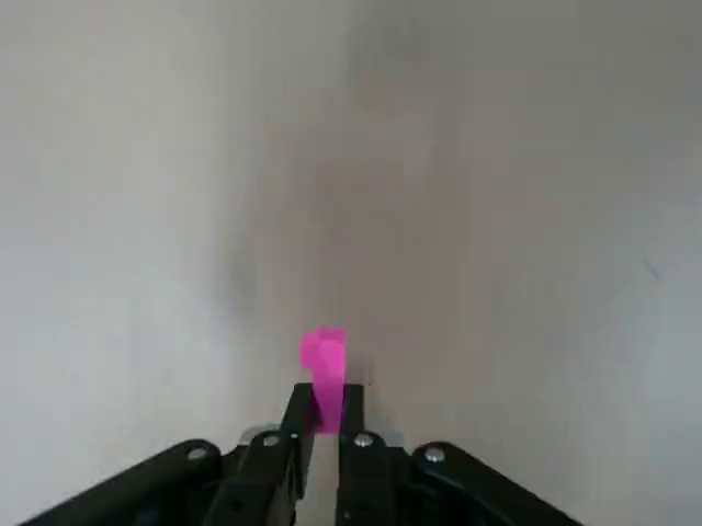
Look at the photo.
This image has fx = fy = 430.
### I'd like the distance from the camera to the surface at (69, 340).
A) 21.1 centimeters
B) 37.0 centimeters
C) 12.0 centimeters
A

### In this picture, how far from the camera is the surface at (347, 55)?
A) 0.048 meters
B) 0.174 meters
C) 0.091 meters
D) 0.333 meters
B

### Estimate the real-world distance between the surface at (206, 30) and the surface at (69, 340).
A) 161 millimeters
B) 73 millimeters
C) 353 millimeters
A

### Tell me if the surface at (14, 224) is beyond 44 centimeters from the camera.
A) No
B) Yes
A

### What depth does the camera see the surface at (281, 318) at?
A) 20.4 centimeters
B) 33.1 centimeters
A

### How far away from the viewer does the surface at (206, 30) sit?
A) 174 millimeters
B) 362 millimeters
A

